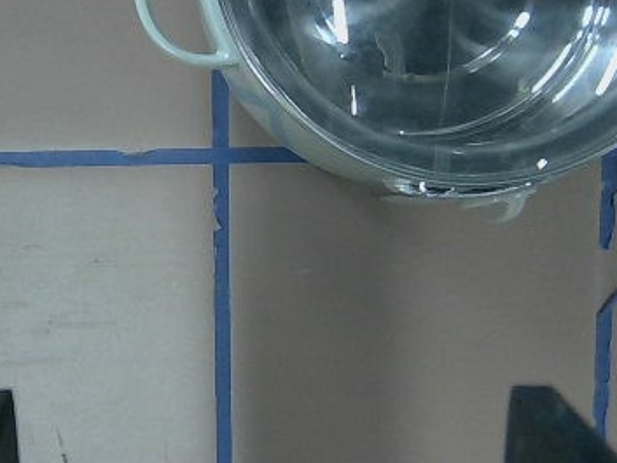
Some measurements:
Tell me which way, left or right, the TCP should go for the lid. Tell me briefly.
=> Confirmed: right.
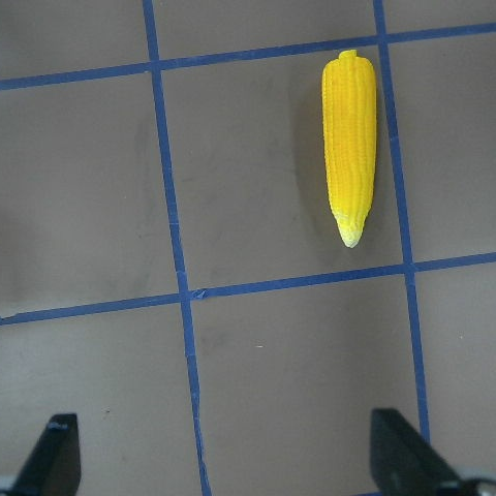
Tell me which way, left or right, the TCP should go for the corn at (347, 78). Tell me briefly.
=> Confirmed: right.
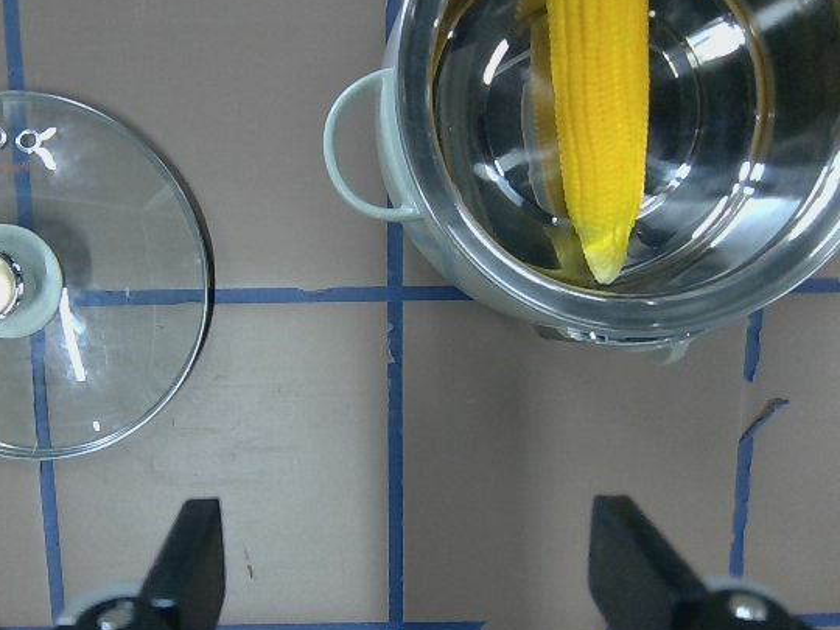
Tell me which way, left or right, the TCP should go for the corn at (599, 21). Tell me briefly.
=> Confirmed: right.
